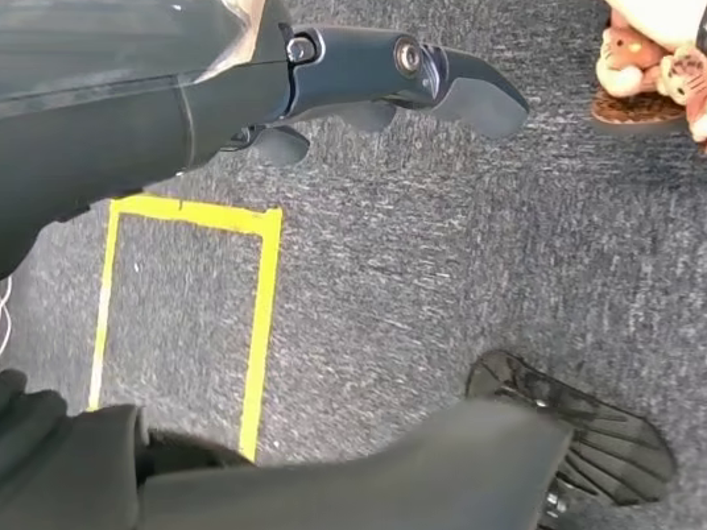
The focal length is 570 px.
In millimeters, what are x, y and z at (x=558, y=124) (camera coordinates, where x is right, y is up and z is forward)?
(249, 170, 680)

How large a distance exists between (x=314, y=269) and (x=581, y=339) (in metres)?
0.42

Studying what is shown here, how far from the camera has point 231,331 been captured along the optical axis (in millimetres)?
1045

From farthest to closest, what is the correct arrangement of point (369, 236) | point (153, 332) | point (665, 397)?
point (153, 332)
point (369, 236)
point (665, 397)

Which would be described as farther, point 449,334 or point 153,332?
point 153,332

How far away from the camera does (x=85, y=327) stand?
134.6cm

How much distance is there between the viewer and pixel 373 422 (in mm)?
865

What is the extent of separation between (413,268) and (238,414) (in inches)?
18.12

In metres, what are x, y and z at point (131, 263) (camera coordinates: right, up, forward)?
(-0.466, 0.004, 1.223)

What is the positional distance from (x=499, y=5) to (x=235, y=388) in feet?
2.48

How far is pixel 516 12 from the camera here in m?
0.71

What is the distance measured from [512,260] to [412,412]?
268 mm

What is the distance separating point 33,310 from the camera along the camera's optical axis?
149.1 cm

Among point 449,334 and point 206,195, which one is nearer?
point 449,334

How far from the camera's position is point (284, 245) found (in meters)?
0.96

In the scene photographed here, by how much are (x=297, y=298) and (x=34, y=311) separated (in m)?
0.90

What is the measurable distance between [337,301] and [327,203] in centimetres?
15.3

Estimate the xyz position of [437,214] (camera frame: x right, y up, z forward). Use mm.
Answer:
(116, 70, 784)

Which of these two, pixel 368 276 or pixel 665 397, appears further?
pixel 368 276

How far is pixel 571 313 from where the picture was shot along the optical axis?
68.0cm

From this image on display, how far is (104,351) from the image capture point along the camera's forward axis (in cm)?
130.2

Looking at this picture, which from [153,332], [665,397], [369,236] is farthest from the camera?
[153,332]

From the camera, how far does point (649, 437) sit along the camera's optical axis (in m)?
0.62
